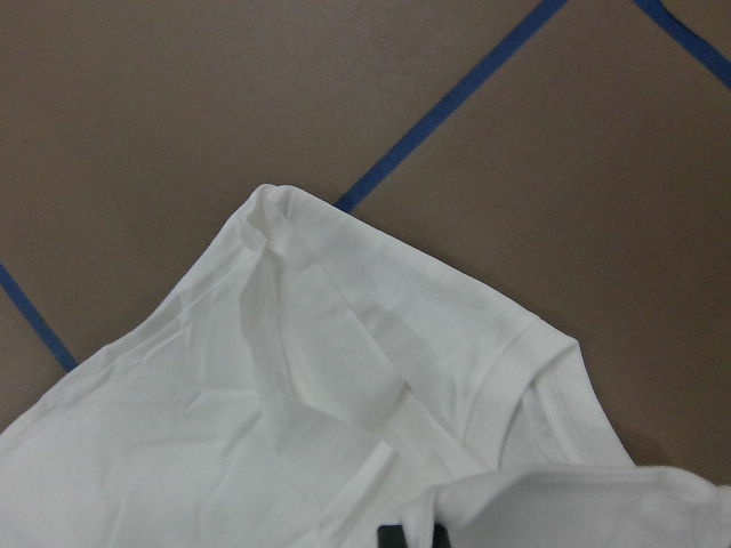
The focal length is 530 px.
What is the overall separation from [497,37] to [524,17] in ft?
0.06

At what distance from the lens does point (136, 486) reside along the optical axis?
32.4 cm

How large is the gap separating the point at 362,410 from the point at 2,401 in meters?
0.24

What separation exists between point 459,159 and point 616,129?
3.23 inches

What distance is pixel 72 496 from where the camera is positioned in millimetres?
332

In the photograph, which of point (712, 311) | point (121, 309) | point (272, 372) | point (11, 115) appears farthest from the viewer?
point (11, 115)

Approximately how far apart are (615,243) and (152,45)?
300 mm

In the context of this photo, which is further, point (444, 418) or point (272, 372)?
point (272, 372)

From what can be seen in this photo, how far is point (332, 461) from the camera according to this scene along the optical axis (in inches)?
11.79

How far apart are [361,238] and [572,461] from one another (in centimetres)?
16.2

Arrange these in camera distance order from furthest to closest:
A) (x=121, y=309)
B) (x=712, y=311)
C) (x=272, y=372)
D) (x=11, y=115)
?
(x=11, y=115), (x=121, y=309), (x=272, y=372), (x=712, y=311)

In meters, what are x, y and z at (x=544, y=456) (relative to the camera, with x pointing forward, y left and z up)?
(0.275, -0.092, -0.096)

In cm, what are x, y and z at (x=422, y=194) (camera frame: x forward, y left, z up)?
(29.4, -3.1, 4.3)

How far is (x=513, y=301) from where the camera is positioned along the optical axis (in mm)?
280

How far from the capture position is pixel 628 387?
27.2 cm

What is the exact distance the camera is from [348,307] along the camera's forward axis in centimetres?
30.1

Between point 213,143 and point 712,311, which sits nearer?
point 712,311

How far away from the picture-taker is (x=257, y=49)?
1.045ft

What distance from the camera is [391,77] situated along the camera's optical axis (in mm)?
300

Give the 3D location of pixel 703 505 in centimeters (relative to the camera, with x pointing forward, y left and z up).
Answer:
(23.5, -15.0, -10.4)

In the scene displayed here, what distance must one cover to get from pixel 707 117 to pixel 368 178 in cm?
17.9

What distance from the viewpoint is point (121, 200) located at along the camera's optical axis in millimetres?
334
